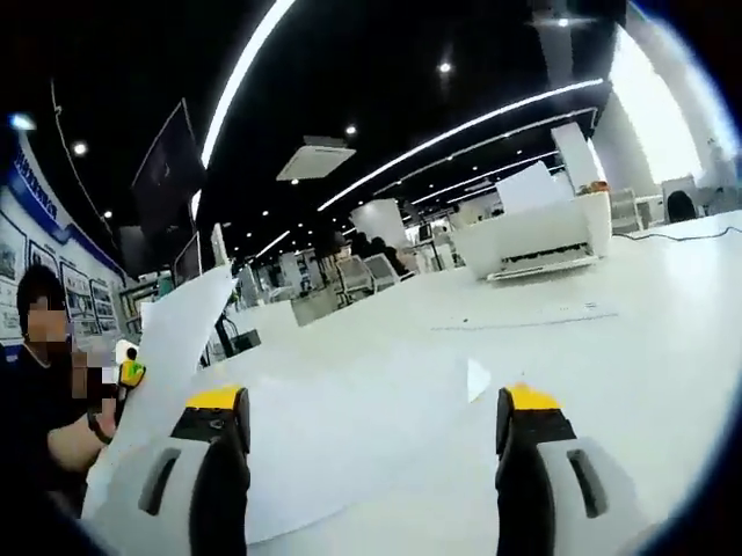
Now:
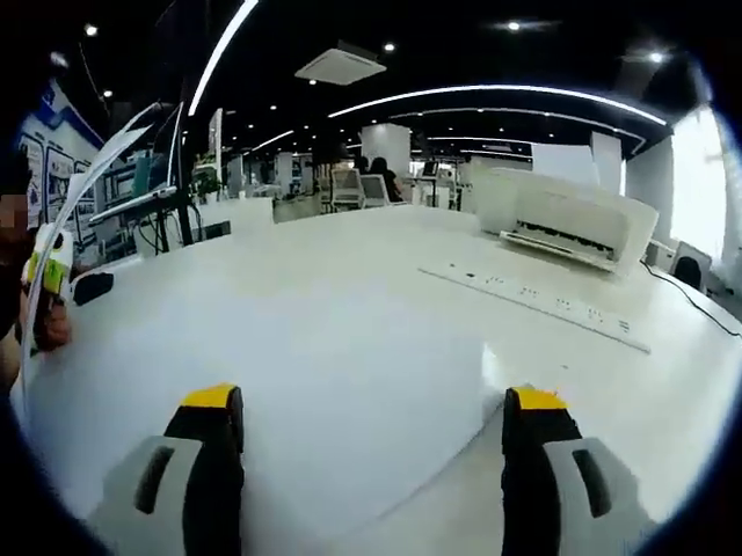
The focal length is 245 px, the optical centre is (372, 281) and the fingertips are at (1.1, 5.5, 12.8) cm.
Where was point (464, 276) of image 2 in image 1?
[461, 322]
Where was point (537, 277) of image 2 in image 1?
[527, 299]
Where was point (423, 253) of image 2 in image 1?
[428, 316]
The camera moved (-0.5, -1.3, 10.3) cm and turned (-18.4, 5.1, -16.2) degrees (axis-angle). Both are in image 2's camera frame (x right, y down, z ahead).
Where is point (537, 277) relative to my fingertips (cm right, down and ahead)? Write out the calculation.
Same point in image 1: (527, 299)
Lens distortion: too large to triangulate
Estimated depth ≈ 26.4 cm
Right of the camera ≈ 21.3 cm
Down from the camera ≈ -0.5 cm
Offset = (right, down, depth) - fingertips = (21.3, -0.5, 26.4) - (1.1, 5.5, 12.8) = (20.2, -6.0, 13.6) cm
Would the fingertips close on that exact spot? no
